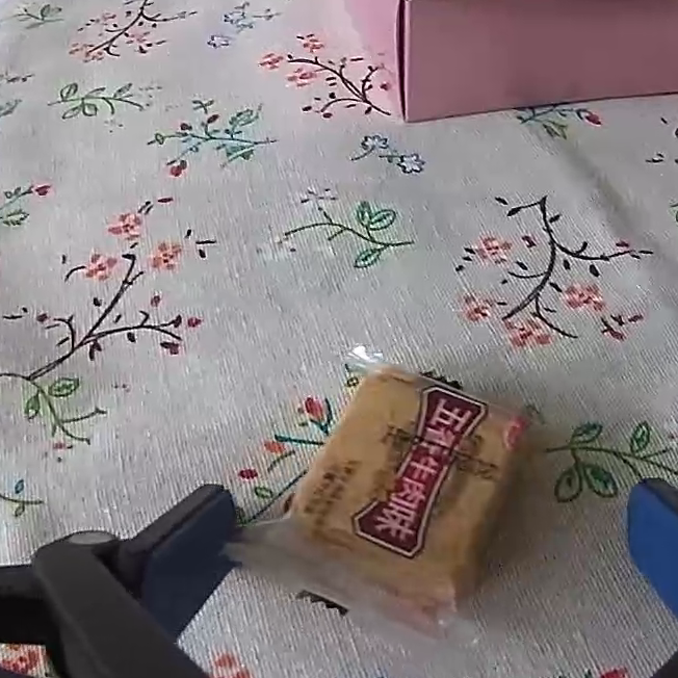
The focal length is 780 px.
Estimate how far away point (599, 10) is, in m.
0.23
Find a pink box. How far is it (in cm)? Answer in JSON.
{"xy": [457, 54], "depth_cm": 22.9}
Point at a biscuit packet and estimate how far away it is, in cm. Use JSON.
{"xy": [387, 528], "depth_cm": 13.5}
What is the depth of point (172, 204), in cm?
21.8
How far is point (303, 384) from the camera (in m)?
0.18
